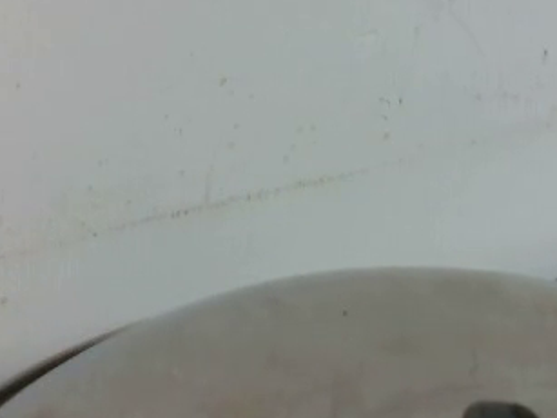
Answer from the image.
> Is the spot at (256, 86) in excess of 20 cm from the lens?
Yes
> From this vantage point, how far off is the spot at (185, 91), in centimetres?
I'd estimate 31.5 cm.
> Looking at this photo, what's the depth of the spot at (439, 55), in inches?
14.6 in from the camera.
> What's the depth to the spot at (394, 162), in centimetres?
About 39.0 cm.
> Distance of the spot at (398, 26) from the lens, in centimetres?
35.2 cm.
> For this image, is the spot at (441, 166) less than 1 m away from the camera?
Yes
